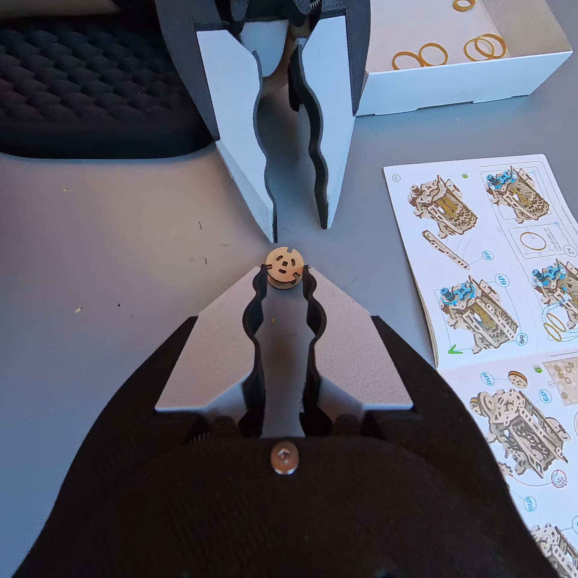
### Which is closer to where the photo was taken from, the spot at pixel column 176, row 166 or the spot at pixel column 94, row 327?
The spot at pixel column 94, row 327

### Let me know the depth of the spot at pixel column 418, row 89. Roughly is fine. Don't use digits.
Nineteen centimetres

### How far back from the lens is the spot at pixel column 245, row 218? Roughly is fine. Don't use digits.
Eighteen centimetres

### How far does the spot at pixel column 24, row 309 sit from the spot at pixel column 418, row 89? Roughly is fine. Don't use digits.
Thirty-two centimetres

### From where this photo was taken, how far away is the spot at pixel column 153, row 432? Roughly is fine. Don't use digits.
Six centimetres

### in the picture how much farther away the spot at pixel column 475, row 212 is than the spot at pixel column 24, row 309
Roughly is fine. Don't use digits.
Four centimetres

